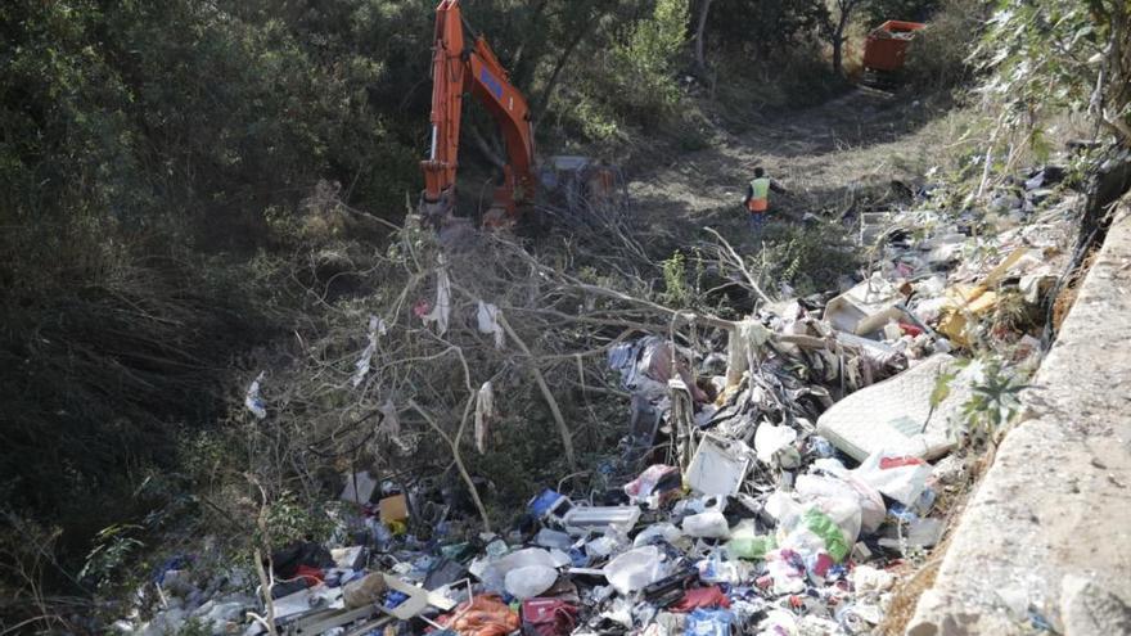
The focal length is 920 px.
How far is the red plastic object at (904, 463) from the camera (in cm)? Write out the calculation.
Endpoints: (879, 463), (923, 461)
Physical size ≈ 21.3 cm
Size in pixels = √((923 − 879)² + (463 − 461)²) = 44 px
Distance = focal length × physical size / size in pixels = 920 × 21.3 / 44 = 445.4 cm
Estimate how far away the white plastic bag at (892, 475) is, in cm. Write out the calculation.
Endpoints: (869, 456), (924, 492)
Physical size ≈ 31.1 cm
Size in pixels = √((924 − 869)² + (492 − 456)²) = 66 px
Distance = focal length × physical size / size in pixels = 920 × 31.1 / 66 = 433.5 cm
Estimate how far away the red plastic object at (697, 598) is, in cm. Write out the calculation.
Endpoints: (670, 607), (729, 600)
Physical size ≈ 25.2 cm
Size in pixels = √((729 − 670)² + (607 − 600)²) = 59 px
Distance = focal length × physical size / size in pixels = 920 × 25.2 / 59 = 392.9 cm
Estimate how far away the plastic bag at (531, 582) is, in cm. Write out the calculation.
Endpoints: (504, 587), (559, 574)
Physical size ≈ 25.9 cm
Size in pixels = √((559 − 504)² + (587 − 574)²) = 57 px
Distance = focal length × physical size / size in pixels = 920 × 25.9 / 57 = 418.0 cm
